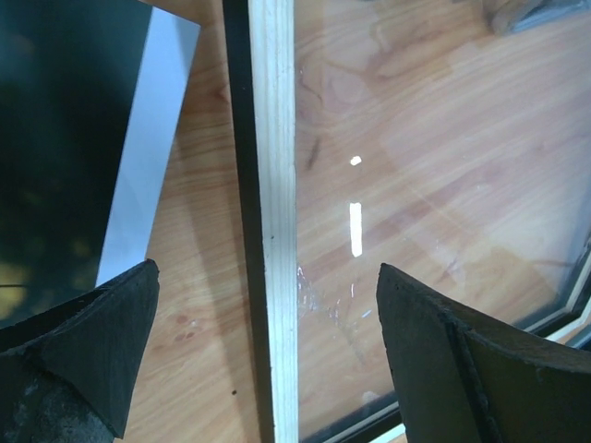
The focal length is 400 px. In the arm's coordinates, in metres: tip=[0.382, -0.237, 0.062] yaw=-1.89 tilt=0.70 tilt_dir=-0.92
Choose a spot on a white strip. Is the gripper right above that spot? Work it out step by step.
White strip: at (171, 41)
Where the gripper would land: (252, 260)
Gap right in the picture ≈ -0.024 m
Gap up in the picture ≈ 0.081 m
Picture right, in the arm's axes = (cos(yaw), sin(yaw)) = (cos(-1.89), sin(-1.89)) = (-0.314, -0.949)
Picture up, in the arm's axes = (-sin(yaw), cos(yaw)) = (0.949, -0.314)
Move = gap right × picture right + gap up × picture up = -0.024 × (-0.314, -0.949) + 0.081 × (0.949, -0.314) = (0.084, -0.003) m
Target = tip + move = (0.382, -0.237) + (0.084, -0.003) = (0.466, -0.240) m
Distance to move = √(0.084² + (-0.003)²) = 0.084 m
Lined up (within 0.02 m)? 0.084 ≥ 0.02, so no
